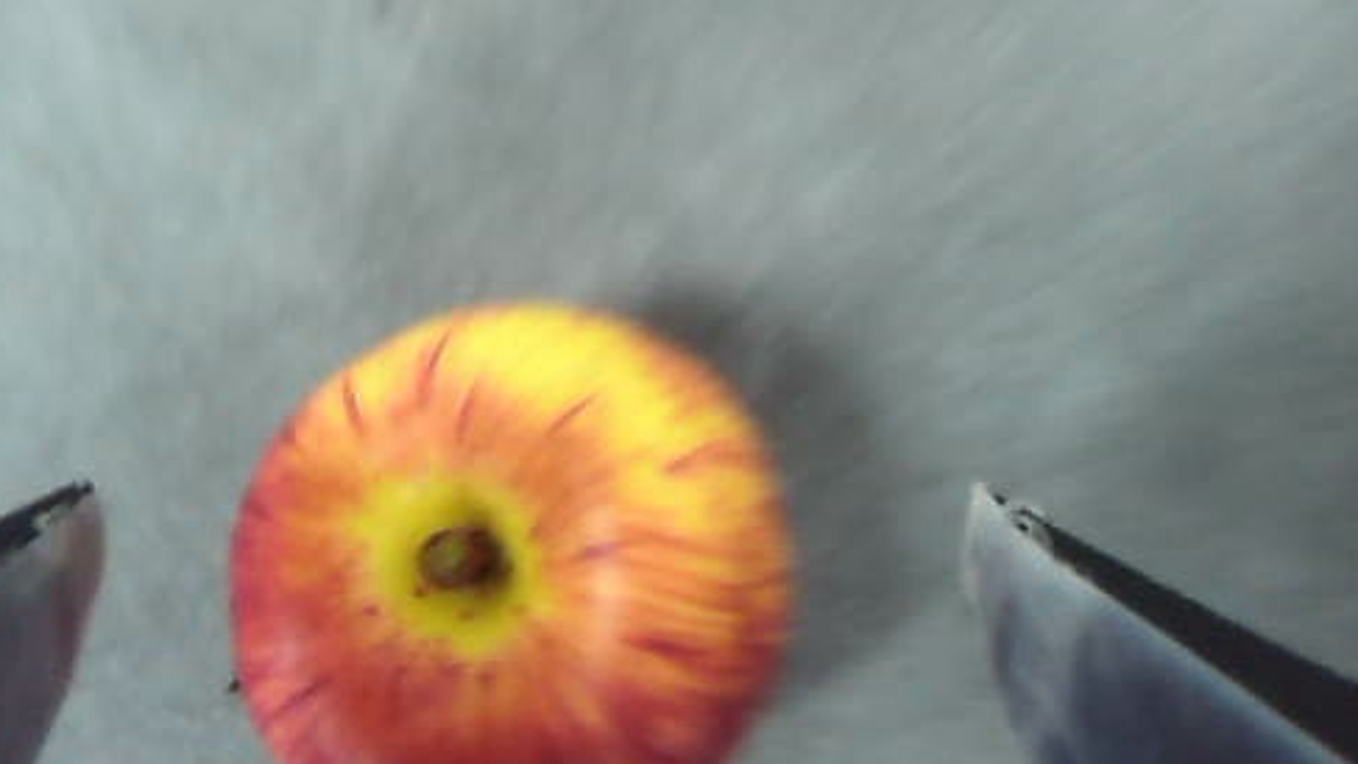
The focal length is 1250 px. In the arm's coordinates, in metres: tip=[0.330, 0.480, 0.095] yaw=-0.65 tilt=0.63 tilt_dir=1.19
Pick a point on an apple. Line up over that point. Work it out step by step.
Apple: at (508, 578)
Where the gripper would land: (574, 523)
Error right in the picture ≈ -0.008 m
Error up in the picture ≈ -0.006 m
Picture right, in the arm's axes = (cos(yaw), sin(yaw)) = (cos(-0.65), sin(-0.65)) = (0.796, -0.605)
Picture up, in the arm's axes = (-sin(yaw), cos(yaw)) = (0.605, 0.796)
Move = error right × picture right + error up × picture up = -0.008 × (0.796, -0.605) + (-0.006) × (0.605, 0.796) = (-0.010, 0.000) m
New position = tip + move = (0.330, 0.480) + (-0.010, 0.000) = (0.320, 0.480) m
Length of the move = √((-0.010)² + 0.000²) = 0.010 m
Lined up already (within 0.02 m)? 0.010 < 0.02, so yes
